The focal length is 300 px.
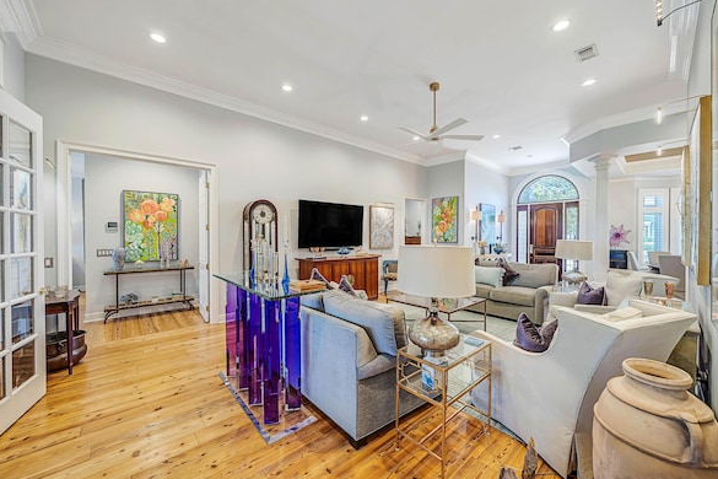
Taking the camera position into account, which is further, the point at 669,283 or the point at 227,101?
the point at 227,101

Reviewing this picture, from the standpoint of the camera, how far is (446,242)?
743 cm

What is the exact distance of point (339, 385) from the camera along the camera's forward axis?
203cm

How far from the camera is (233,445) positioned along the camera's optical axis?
1979mm

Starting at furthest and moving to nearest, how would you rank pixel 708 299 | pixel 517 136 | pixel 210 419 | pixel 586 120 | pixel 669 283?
pixel 517 136, pixel 586 120, pixel 669 283, pixel 210 419, pixel 708 299

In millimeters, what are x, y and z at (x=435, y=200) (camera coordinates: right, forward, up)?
(1927, 7609, 968)

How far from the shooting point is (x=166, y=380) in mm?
2823

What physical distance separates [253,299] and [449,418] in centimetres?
164

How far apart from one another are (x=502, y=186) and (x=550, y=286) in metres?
4.81

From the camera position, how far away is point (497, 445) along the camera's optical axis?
6.31ft

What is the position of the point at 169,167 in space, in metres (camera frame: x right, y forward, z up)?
(-3.20, 5.29, 1.22)

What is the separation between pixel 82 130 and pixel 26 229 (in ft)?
5.05

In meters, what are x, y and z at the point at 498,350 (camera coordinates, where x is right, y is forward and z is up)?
(0.96, 2.06, -0.76)

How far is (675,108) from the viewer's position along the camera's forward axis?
3938mm

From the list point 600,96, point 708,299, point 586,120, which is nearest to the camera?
point 708,299

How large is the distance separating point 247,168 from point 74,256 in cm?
514

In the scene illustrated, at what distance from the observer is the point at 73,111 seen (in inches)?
133

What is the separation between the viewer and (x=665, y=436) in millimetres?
882

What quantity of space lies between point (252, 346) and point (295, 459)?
89cm

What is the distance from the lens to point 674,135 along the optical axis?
161 inches

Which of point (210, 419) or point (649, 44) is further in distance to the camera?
point (649, 44)

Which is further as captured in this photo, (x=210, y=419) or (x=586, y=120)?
(x=586, y=120)

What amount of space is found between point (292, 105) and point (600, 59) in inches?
151
